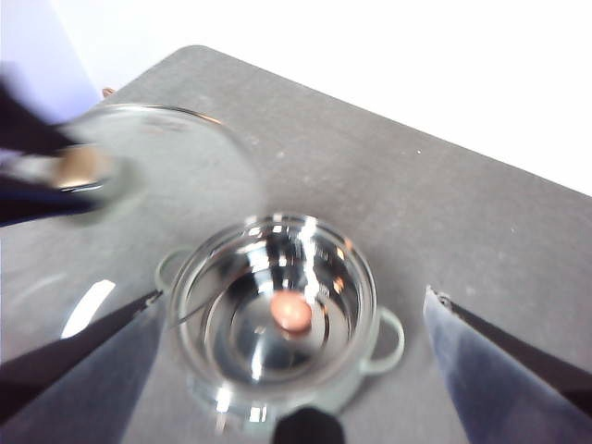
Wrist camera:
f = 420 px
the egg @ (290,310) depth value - 52.6 centimeters
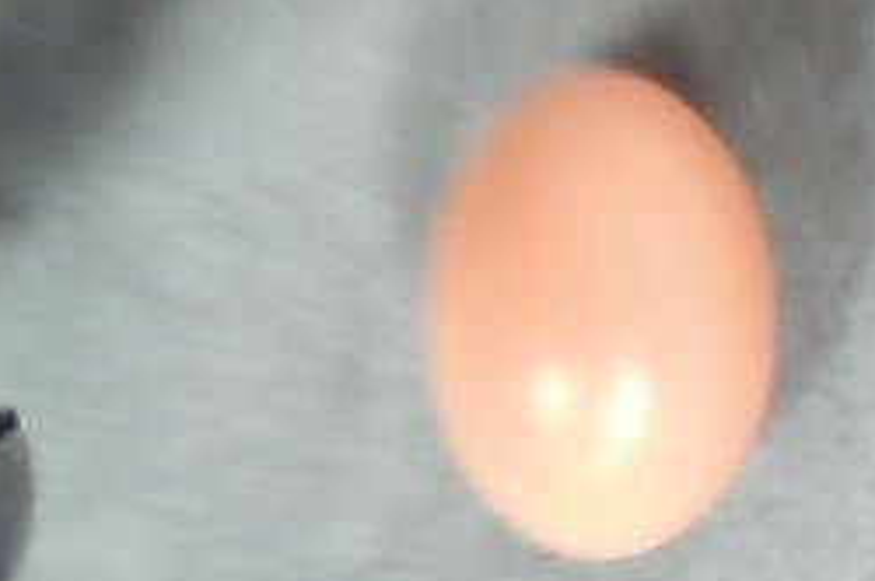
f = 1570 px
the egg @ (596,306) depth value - 18.1 centimeters
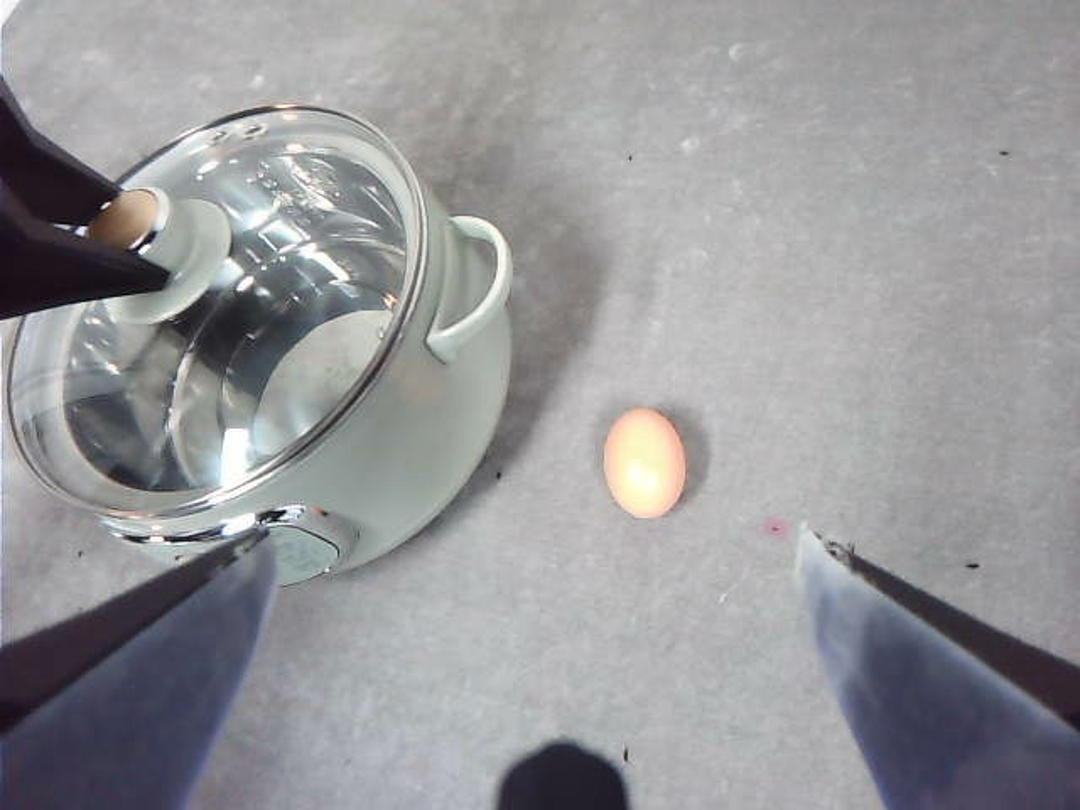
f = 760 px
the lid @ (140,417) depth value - 44.4 centimeters
